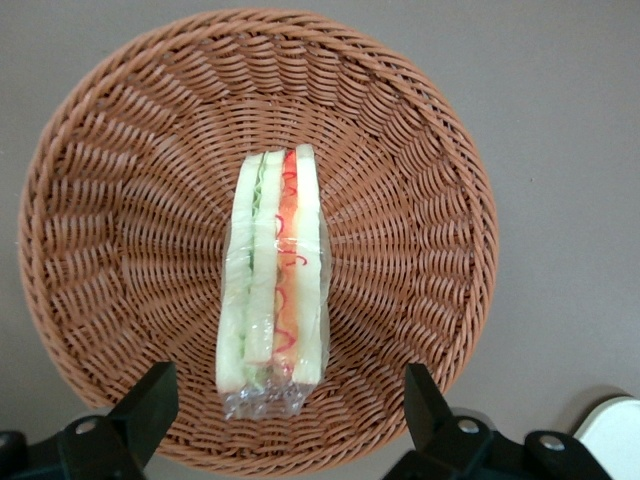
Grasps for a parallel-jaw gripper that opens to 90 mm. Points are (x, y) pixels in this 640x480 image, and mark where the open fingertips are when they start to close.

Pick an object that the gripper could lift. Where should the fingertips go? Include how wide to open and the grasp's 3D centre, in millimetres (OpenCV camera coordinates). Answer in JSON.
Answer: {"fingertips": [[196, 308], [350, 313]], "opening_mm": 77, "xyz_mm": [-25, 33, 195]}

